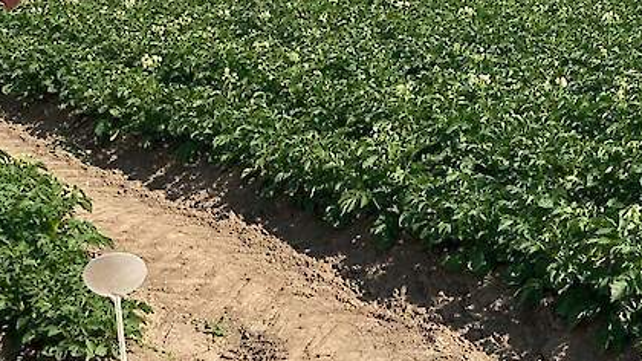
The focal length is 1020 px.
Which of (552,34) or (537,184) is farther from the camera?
(552,34)

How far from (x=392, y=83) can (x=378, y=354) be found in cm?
333

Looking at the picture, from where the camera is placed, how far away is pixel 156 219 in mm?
7123

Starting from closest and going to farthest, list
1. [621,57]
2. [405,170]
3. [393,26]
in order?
[405,170]
[621,57]
[393,26]

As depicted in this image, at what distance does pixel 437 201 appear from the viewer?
225 inches

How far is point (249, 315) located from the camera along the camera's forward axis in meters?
5.62

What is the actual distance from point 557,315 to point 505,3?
7382 mm

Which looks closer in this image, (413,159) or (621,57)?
(413,159)

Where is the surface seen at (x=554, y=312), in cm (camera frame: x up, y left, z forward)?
(-65, -115, 498)

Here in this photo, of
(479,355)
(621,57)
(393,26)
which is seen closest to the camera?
(479,355)

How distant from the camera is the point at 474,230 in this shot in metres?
5.47

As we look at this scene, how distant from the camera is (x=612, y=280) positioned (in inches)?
182

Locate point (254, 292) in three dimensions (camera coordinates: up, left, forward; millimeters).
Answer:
(-648, 380, 5879)

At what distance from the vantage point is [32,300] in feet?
15.9

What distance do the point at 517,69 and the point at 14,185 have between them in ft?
13.9

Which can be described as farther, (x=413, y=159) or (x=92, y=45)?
(x=92, y=45)

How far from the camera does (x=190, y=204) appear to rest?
738cm

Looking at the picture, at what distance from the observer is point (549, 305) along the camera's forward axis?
16.6 feet

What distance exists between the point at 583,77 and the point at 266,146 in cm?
279

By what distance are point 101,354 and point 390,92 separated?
3.51 meters

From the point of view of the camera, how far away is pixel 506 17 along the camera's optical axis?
10.9 m

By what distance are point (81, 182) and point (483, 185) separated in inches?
139

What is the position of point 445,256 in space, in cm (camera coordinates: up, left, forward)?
(-42, -68, 556)
